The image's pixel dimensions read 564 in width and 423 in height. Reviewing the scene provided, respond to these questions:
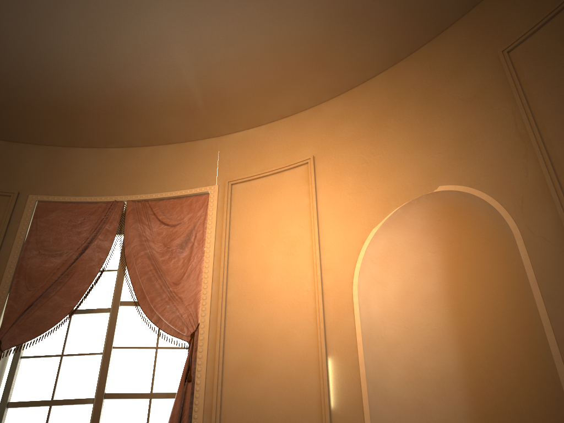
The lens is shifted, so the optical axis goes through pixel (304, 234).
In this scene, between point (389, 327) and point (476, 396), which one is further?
point (389, 327)

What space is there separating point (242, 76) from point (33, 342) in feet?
7.31

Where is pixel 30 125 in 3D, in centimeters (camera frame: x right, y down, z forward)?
(-210, -83, 374)

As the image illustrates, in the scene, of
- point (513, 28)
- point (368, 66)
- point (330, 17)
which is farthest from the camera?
point (368, 66)

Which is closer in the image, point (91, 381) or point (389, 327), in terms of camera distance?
point (389, 327)

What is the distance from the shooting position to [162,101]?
11.8 feet

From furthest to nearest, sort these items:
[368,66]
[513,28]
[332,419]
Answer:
1. [368,66]
2. [513,28]
3. [332,419]

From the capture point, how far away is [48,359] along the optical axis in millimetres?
3281

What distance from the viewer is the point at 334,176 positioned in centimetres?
327

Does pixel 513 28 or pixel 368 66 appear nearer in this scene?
pixel 513 28

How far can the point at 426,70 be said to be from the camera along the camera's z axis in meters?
3.16

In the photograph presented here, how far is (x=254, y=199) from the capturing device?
3483mm

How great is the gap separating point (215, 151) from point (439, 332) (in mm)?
2174

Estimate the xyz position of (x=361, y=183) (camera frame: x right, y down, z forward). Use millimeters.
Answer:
(364, -325, 3116)

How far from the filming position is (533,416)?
2359mm

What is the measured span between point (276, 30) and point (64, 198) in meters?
2.02

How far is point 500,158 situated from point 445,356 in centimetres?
113

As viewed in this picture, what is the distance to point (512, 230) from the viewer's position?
2.33 metres

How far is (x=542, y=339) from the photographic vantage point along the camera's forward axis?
7.63 ft

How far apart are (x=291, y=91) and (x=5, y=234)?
2.28m

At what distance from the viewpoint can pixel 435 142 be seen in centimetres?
288

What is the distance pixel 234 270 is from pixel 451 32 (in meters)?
2.07

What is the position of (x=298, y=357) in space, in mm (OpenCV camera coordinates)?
(-36, 698, 2767)
